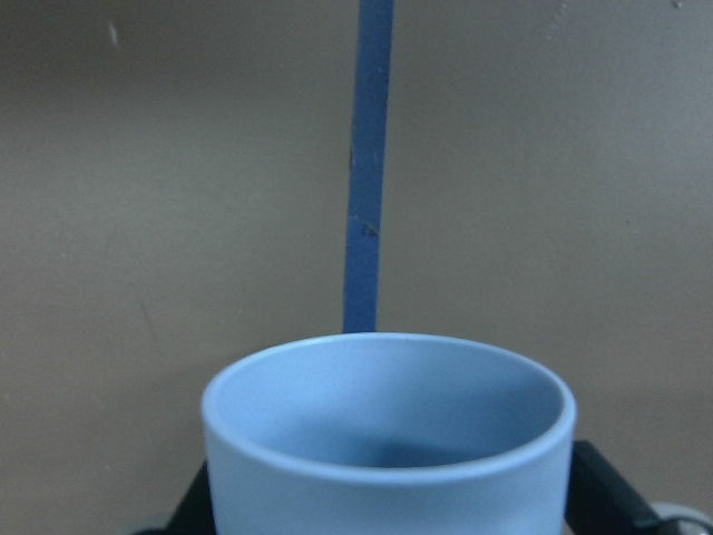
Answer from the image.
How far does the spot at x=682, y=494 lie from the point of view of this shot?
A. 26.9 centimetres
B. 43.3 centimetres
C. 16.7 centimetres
C. 16.7 centimetres
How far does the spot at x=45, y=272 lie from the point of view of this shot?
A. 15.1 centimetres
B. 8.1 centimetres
A. 15.1 centimetres
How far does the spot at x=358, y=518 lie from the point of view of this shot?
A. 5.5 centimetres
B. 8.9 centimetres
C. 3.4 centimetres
B. 8.9 centimetres
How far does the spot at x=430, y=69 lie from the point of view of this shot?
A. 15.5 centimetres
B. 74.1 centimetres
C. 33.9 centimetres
A. 15.5 centimetres
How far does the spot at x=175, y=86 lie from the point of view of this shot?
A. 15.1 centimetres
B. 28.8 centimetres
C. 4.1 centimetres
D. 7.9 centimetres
A. 15.1 centimetres
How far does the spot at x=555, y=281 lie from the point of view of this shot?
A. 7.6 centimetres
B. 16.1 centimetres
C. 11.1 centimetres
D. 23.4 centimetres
B. 16.1 centimetres
